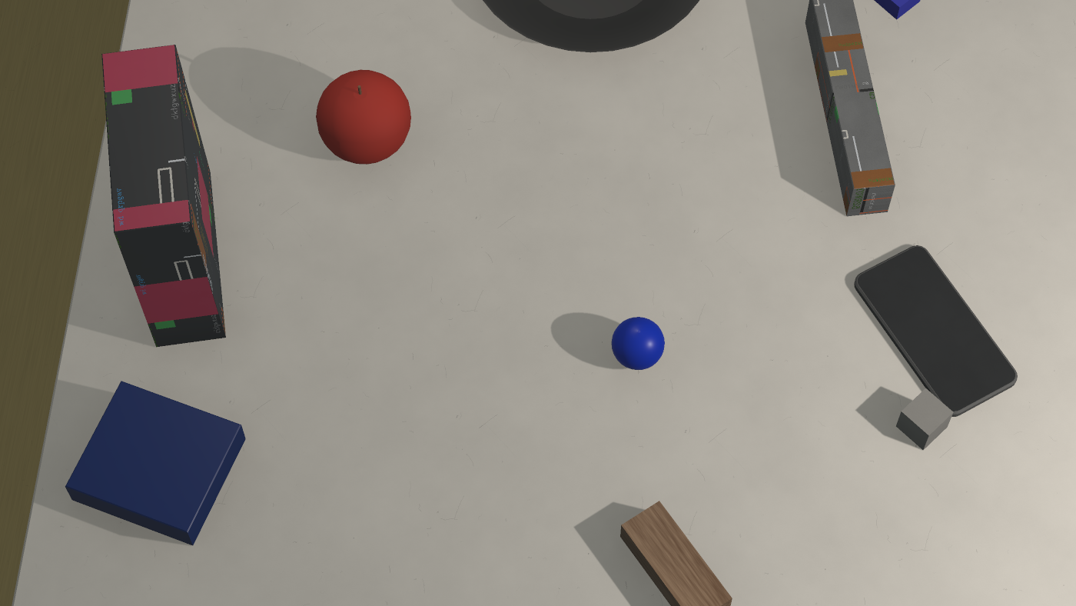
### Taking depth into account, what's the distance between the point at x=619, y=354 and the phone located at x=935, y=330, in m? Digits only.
0.26

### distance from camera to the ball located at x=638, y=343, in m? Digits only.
1.69

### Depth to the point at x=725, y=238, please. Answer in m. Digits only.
1.78

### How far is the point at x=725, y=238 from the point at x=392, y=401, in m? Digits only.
0.31

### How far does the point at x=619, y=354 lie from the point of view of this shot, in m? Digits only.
1.70

